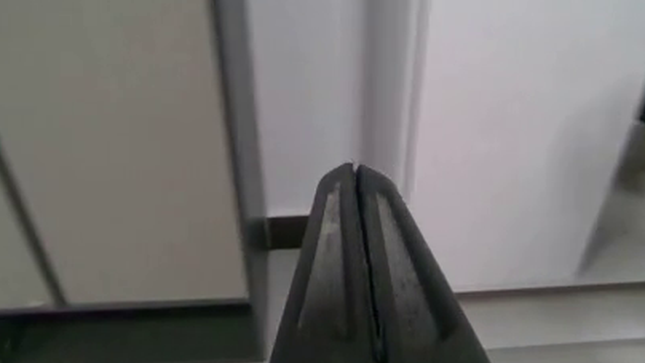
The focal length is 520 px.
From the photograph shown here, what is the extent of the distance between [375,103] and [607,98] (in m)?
0.313

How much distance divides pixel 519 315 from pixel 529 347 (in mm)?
60

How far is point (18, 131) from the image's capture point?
587 mm

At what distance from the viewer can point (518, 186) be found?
2.260 ft

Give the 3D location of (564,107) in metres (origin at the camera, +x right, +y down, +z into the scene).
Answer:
(0.289, -0.088, 0.628)

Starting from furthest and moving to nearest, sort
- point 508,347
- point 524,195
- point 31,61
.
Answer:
1. point 508,347
2. point 524,195
3. point 31,61

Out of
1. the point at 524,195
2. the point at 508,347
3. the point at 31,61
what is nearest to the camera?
the point at 31,61

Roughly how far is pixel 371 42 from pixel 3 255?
1.996 ft

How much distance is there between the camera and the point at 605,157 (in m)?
0.676

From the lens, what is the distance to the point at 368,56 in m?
0.839

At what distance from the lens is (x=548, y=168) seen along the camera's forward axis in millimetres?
677

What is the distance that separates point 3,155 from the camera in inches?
23.73

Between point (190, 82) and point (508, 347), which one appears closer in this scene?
point (190, 82)

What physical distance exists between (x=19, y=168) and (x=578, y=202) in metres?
0.728

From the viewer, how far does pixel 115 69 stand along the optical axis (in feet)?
1.820

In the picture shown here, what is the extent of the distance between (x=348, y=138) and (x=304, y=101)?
11.2 cm

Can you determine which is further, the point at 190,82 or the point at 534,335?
the point at 534,335

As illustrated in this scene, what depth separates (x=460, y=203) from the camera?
27.43 inches

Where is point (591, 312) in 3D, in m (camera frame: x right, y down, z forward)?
(0.489, 0.240, 0.936)

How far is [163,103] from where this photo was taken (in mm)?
579

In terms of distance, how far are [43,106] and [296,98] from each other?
17.35 inches

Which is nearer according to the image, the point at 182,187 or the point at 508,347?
the point at 182,187

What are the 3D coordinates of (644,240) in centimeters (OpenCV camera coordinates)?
(55.1, 10.2, 88.7)
